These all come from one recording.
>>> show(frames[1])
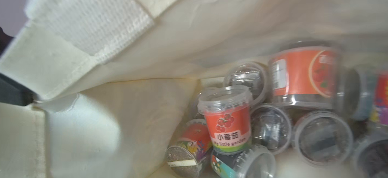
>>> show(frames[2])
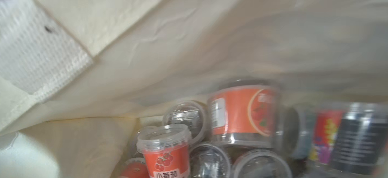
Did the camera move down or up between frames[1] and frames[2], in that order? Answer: up
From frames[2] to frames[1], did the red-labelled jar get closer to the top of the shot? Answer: yes
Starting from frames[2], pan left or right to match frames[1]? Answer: left
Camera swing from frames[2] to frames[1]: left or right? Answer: left
